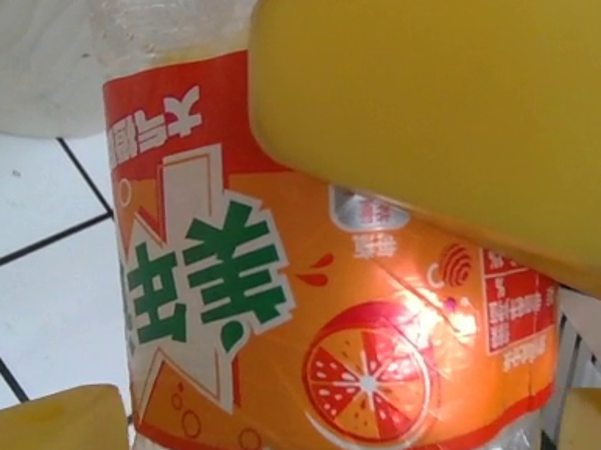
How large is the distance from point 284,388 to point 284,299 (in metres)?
0.011

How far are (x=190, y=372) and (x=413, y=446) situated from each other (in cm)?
2.9

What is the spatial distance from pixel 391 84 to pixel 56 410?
0.213 ft

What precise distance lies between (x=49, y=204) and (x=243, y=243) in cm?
30.2

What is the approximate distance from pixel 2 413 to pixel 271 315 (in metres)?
0.040

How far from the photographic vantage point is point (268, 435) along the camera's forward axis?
75mm

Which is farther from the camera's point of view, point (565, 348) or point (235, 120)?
point (565, 348)

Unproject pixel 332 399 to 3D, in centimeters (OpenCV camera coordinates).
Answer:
(0.4, 2.0, 7.3)

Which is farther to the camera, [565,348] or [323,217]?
[565,348]

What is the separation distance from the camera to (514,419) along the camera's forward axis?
0.081 metres

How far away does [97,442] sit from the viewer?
8.7 centimetres

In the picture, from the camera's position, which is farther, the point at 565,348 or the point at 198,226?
the point at 565,348

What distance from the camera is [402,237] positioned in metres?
0.068

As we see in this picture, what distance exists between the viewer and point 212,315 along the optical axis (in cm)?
7.4

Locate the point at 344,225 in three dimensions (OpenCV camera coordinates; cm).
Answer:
(0.5, 0.0, 6.7)

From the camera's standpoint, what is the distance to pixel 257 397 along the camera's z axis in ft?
0.245

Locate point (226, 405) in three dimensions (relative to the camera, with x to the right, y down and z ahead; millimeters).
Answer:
(-9, 22, 76)

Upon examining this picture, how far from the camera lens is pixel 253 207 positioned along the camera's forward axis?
6.8 centimetres

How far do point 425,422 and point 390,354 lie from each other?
0.010 metres

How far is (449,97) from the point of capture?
4.6 centimetres

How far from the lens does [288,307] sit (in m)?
0.071
